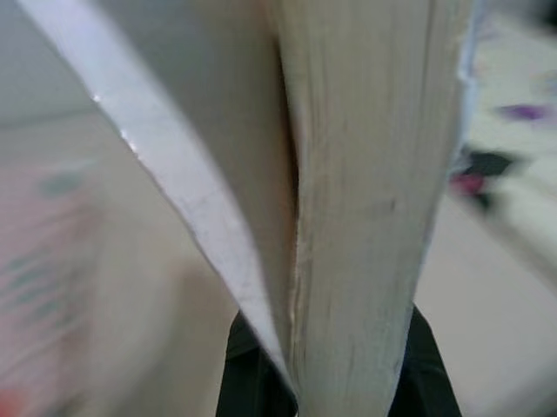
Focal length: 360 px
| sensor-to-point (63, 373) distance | 33.7 cm |
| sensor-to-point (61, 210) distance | 45.9 cm |
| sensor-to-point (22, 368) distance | 30.2 cm |
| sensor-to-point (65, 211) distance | 46.3 cm |
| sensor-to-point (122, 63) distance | 4.4 cm |
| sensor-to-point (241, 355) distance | 6.9 cm |
